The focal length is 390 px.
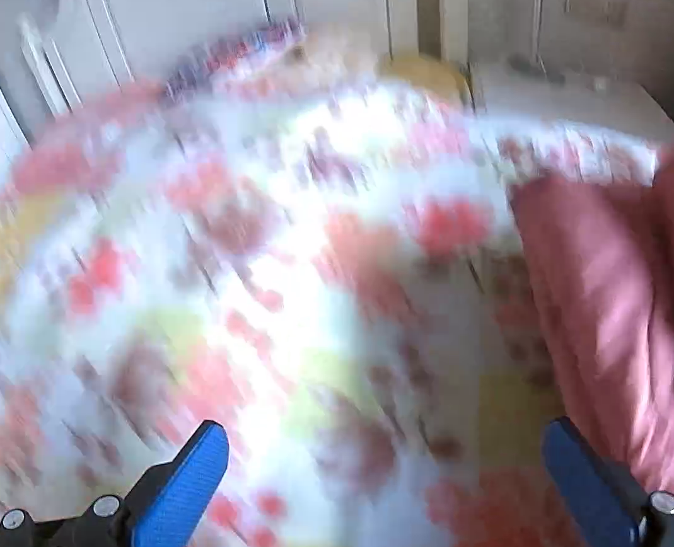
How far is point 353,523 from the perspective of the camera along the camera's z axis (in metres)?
0.18

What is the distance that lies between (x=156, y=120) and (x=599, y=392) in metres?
0.50

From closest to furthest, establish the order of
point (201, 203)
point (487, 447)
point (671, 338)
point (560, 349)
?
point (671, 338), point (560, 349), point (487, 447), point (201, 203)

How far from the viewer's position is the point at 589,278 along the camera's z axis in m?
0.15

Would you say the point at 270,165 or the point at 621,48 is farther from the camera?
the point at 621,48

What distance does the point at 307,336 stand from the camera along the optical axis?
0.23 m

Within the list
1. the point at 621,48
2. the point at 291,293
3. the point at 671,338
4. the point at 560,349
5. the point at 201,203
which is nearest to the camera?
the point at 671,338

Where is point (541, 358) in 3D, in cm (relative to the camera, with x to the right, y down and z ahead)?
(13.0, 5.3, 22.0)

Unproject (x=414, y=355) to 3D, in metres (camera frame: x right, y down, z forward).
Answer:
(0.049, 0.051, 0.239)

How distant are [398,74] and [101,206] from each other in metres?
0.78

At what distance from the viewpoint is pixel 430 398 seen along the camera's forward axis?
0.721 ft

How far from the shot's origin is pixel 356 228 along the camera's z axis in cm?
28.8

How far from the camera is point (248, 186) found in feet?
0.97

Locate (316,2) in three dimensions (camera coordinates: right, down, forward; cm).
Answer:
(-8.1, -74.8, 88.5)

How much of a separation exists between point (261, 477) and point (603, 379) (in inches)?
6.79

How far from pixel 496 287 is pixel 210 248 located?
0.20 m

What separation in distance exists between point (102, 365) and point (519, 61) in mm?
1124

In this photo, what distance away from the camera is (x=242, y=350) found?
22.0 cm

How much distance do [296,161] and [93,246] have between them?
0.624 feet

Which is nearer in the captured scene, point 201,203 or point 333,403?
point 333,403

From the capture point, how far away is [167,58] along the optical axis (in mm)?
1078

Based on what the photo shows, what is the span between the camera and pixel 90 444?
0.19m

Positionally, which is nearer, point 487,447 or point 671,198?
point 671,198
